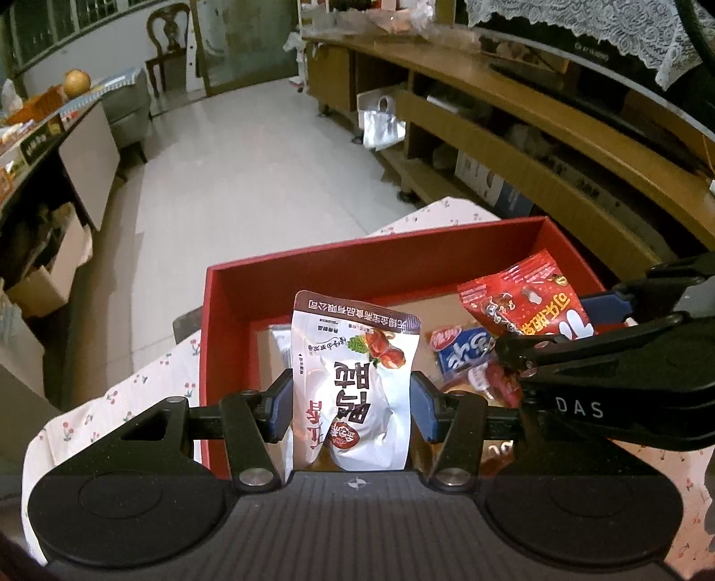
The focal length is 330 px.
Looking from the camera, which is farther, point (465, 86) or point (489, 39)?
point (489, 39)

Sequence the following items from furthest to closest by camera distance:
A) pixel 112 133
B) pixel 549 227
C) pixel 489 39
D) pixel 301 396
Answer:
1. pixel 112 133
2. pixel 489 39
3. pixel 549 227
4. pixel 301 396

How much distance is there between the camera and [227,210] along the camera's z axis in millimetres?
880

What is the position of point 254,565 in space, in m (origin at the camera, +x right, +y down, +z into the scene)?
(-0.015, 0.040, 0.037)

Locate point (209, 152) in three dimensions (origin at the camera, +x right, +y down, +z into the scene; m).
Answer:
(-0.598, -0.599, 1.164)

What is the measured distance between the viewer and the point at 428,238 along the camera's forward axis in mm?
244

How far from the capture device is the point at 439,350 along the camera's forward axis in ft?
0.794

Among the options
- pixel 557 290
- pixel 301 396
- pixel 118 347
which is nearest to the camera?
pixel 301 396

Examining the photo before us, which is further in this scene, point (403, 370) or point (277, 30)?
point (277, 30)

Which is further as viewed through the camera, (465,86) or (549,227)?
(465,86)

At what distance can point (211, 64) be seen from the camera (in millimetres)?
1789

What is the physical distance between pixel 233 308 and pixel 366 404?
5.78 inches

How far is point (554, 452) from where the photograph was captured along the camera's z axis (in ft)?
0.200

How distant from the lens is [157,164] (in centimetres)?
115.6

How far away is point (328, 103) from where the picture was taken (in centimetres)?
114.9

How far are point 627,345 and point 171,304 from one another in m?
0.766

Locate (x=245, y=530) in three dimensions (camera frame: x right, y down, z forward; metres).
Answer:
(-0.019, 0.039, 0.044)

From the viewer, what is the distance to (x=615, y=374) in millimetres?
70

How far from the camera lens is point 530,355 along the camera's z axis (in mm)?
130

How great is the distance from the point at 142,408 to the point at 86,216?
28.89 inches

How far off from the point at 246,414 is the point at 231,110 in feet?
6.342

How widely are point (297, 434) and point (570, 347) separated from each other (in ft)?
0.372

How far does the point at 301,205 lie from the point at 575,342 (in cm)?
85.2
